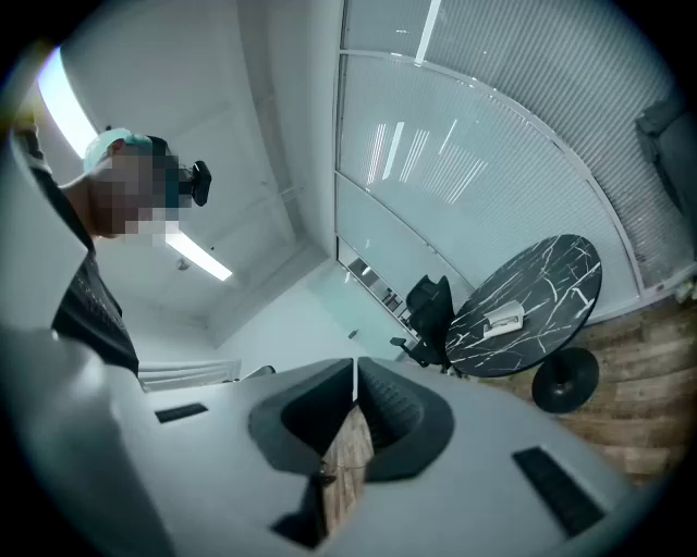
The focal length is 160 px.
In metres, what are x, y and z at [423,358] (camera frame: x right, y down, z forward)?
(0.653, 0.761, 1.355)

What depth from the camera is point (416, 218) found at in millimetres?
1239

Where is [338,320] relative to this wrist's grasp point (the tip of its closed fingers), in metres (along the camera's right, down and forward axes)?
(-0.249, 0.757, 2.825)

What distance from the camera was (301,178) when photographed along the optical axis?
2268 mm

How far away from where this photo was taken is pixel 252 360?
8.230 ft

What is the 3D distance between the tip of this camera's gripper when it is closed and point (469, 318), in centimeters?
91.7

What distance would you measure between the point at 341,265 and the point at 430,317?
247.8 centimetres

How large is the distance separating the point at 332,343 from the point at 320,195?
7.854 ft

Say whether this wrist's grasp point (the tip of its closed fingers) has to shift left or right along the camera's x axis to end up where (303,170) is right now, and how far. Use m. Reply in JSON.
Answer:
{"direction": "left", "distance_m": 0.688}

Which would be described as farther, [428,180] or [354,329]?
[354,329]

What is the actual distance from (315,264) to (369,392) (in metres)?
3.453

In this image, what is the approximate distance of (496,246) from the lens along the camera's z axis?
83.8 centimetres

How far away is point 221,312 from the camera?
2.855 m

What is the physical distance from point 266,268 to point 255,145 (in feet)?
7.871

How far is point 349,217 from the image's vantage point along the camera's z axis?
2005 mm

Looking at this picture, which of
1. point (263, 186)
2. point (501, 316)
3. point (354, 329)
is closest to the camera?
point (501, 316)

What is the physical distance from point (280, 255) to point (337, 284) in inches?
58.57

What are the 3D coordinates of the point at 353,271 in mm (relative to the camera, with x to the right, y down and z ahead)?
(25, -95, 3338)

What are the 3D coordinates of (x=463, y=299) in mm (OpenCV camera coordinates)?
(1023, 218, 1340)

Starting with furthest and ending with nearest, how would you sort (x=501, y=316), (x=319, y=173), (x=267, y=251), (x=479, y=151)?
1. (x=267, y=251)
2. (x=319, y=173)
3. (x=479, y=151)
4. (x=501, y=316)

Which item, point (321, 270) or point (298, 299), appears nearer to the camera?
point (298, 299)

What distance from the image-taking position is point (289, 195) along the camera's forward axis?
263.2 centimetres

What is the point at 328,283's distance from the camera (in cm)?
324.7

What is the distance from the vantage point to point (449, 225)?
104.3cm

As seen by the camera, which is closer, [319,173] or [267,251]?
[319,173]

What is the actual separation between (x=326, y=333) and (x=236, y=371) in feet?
6.075

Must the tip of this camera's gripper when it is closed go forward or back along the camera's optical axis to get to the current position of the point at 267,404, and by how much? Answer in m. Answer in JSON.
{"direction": "back", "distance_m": 0.059}
